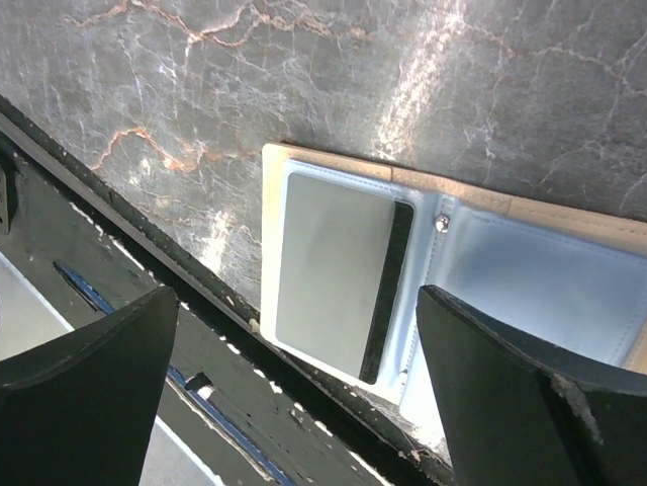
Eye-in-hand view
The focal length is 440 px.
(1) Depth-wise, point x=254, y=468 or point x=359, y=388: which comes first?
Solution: point x=359, y=388
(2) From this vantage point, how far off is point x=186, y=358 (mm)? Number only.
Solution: 280
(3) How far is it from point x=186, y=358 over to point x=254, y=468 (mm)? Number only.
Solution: 81
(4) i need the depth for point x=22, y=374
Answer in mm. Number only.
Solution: 72
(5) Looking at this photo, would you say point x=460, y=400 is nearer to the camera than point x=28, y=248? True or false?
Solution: true
